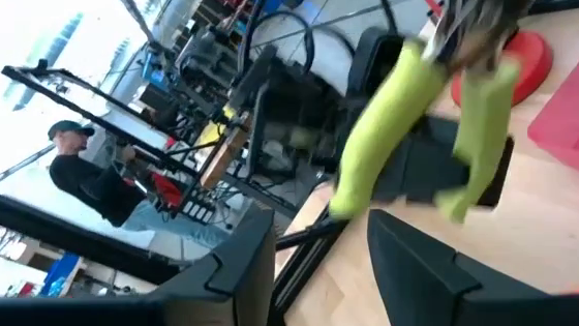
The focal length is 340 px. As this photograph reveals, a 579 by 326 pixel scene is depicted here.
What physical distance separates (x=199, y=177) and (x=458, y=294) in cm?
202.0

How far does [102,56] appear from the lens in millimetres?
4062

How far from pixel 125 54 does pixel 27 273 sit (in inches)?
116.57

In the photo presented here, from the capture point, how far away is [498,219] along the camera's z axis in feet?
1.395

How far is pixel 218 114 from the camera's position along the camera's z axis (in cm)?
203.1

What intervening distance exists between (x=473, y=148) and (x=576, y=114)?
361 mm

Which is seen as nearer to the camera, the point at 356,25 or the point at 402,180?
the point at 402,180

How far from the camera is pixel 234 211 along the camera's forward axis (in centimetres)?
359.3

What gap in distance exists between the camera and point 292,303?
681 mm

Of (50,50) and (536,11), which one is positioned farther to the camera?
(50,50)

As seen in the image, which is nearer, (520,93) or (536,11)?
(520,93)

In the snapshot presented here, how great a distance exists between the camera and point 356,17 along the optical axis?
374.8 cm

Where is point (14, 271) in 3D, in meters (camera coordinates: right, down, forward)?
(-3.343, 1.325, 4.079)

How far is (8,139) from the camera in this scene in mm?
3801

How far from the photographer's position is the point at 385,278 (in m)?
0.091

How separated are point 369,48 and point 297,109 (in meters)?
0.073

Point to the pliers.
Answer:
(387,120)

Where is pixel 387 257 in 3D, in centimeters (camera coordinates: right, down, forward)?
(2.7, 2.6, 9.0)
